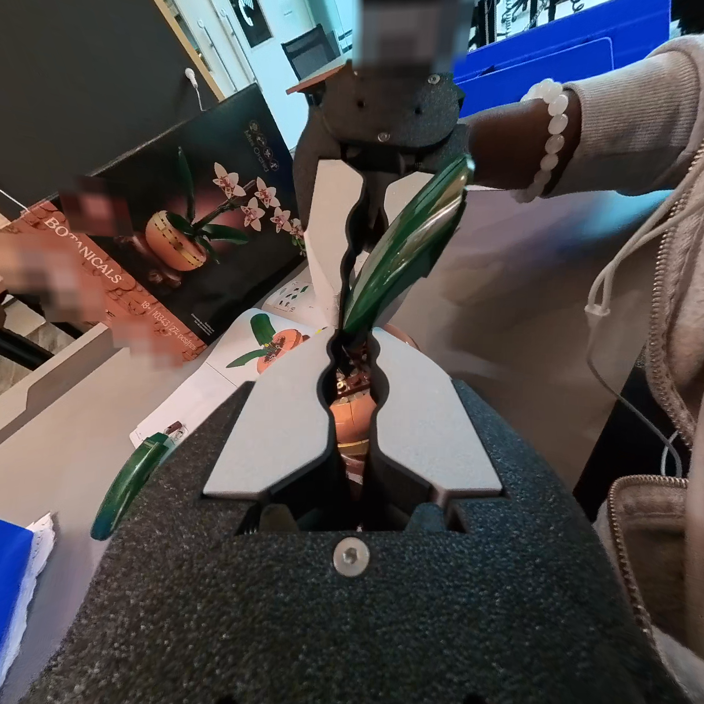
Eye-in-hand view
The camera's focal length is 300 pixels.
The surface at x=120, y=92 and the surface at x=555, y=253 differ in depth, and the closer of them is the surface at x=555, y=253.
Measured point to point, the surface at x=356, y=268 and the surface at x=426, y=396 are 27.8 cm apart.
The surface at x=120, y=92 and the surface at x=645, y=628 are 59.4 cm apart.
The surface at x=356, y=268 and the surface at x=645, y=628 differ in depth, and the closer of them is the surface at x=645, y=628.
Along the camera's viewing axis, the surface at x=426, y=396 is 8.8 cm out.
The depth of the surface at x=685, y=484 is 12.8 cm.
